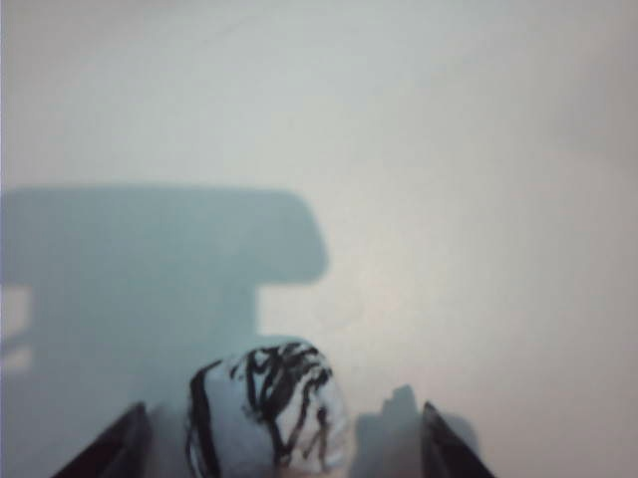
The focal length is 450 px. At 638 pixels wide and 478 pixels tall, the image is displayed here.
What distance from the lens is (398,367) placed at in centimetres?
11.7

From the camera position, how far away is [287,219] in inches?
4.67

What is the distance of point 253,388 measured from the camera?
9.5 centimetres

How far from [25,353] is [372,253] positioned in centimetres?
9.0

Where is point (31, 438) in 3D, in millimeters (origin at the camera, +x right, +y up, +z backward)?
(-72, -48, -110)

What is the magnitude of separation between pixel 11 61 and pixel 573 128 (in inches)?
5.96

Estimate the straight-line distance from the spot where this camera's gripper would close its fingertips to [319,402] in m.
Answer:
0.008

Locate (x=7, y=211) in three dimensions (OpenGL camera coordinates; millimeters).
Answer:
(-80, 7, -114)

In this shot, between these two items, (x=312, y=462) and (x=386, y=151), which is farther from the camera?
(x=386, y=151)

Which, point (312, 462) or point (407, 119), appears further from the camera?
point (407, 119)

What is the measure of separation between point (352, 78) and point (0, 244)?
0.100m

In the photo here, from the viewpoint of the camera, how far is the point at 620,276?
0.407ft

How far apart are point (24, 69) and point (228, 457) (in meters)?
0.109

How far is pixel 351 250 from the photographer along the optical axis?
0.391ft

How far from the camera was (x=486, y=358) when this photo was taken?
0.392 ft

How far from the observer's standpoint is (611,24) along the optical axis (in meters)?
0.130

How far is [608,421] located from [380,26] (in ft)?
0.403

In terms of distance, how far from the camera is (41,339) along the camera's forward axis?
11.2 cm

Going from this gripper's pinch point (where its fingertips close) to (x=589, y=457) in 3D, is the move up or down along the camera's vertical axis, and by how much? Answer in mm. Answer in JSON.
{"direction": "down", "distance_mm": 19}

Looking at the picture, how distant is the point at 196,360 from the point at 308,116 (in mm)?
70

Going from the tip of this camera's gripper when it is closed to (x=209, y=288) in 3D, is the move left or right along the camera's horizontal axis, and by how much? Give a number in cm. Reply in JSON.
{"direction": "left", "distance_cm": 2.1}

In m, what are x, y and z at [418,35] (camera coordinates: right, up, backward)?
(0.025, 0.057, -0.125)

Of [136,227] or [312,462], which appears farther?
[136,227]

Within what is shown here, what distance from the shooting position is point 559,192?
12.5cm

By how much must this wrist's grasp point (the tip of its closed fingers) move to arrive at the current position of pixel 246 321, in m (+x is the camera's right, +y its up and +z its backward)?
(-0.011, 0.017, -0.021)
